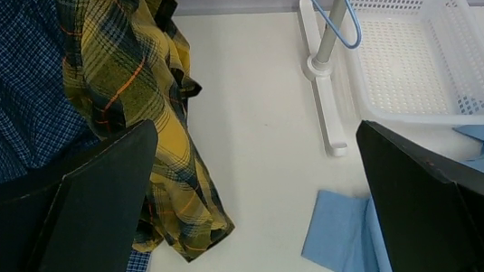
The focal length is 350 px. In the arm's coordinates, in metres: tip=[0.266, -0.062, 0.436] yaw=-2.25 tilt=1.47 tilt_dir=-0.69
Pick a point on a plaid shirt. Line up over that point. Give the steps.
Plaid shirt: pixel (121, 46)
Spot straight below the gripper: (231, 268)
Offset right in the image ≈ -0.088 m
Offset up in the image ≈ 0.087 m
Image right, in the arm's axes = (cos(yaw), sin(yaw)) = (cos(-2.25), sin(-2.25)) = (-0.628, -0.778)
Image up, in the arm's axes = (-sin(yaw), cos(yaw)) = (0.778, -0.628)
Move = offset right × image right + offset up × image up = -0.088 × (-0.628, -0.778) + 0.087 × (0.778, -0.628) = (0.123, 0.014) m
New position = tip + move = (0.266, -0.062) + (0.123, 0.014) = (0.389, -0.048) m
Length of the move = √(0.123² + 0.014²) = 0.124 m
Lined up before moving (within 0.02 m)? 0.124 ≥ 0.02, so no
